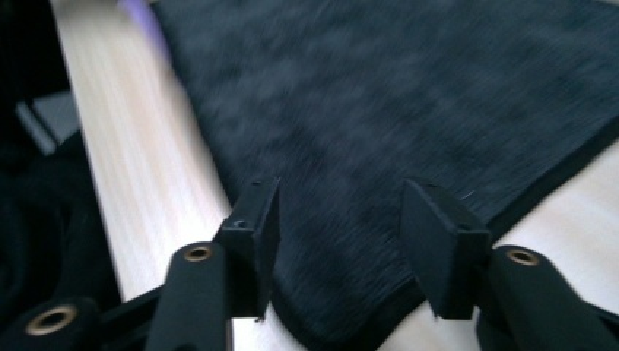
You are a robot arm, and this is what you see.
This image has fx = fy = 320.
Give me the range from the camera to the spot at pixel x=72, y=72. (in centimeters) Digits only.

27.7

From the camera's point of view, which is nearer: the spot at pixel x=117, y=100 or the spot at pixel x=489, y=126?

spot at pixel x=489, y=126

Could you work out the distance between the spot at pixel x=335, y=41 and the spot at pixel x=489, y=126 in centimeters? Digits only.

12.4

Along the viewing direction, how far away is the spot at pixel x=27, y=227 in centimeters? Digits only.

24.9

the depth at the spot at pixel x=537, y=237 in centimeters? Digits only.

14.0

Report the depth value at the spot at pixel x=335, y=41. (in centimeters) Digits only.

23.6

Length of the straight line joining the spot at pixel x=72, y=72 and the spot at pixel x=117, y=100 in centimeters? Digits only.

7.8

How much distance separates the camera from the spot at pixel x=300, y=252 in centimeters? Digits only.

14.7

